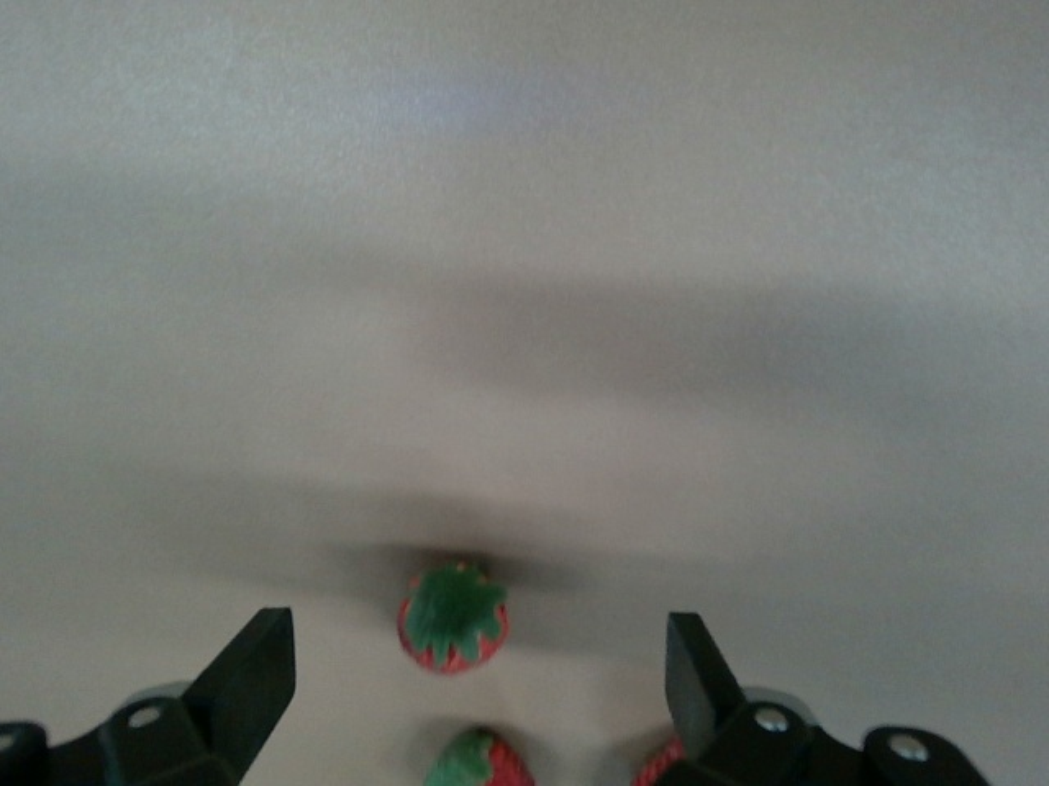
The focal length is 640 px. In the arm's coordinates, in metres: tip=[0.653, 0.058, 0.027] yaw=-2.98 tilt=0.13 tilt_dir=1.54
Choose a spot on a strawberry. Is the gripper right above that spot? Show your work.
Strawberry: at (453, 623)
Spot straight below the gripper: (488, 611)
Offset right in the picture ≈ -0.009 m
Offset up in the picture ≈ -0.002 m
Picture right, in the arm's axes = (cos(yaw), sin(yaw)) = (cos(-2.98), sin(-2.98)) = (-0.987, -0.161)
Picture up, in the arm's axes = (-sin(yaw), cos(yaw)) = (0.161, -0.987)
Move = offset right · picture right + offset up · picture up = -0.009 · (-0.987, -0.161) + (-0.002) · (0.161, -0.987) = (0.009, 0.003) m
Target = tip + move = (0.653, 0.058) + (0.009, 0.003) = (0.662, 0.061) m
Length of the move = √(0.009² + 0.003²) = 0.009 m
Lined up (within 0.02 m)? 0.009 < 0.02, so yes
